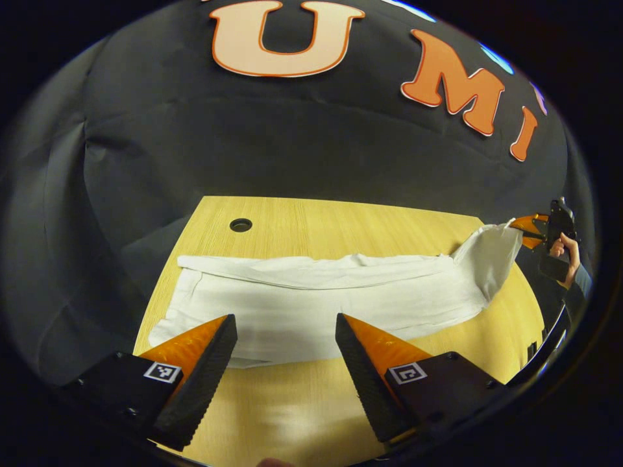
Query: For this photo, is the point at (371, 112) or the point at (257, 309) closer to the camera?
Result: the point at (257, 309)
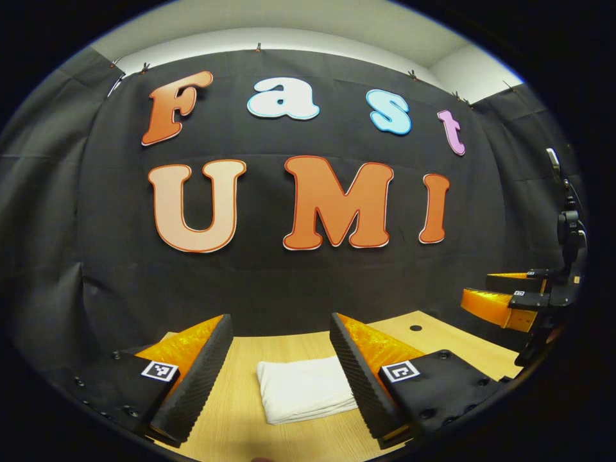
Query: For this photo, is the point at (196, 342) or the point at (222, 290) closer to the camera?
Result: the point at (196, 342)
